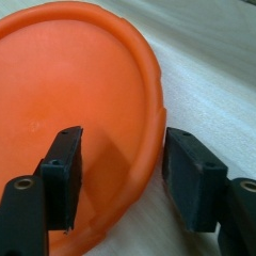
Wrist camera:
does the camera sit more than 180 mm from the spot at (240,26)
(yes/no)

No

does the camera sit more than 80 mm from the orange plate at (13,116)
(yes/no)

Yes

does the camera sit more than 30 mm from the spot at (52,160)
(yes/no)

Yes

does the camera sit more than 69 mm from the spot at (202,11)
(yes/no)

Yes

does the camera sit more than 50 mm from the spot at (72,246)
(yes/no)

Yes

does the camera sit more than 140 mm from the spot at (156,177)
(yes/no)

No

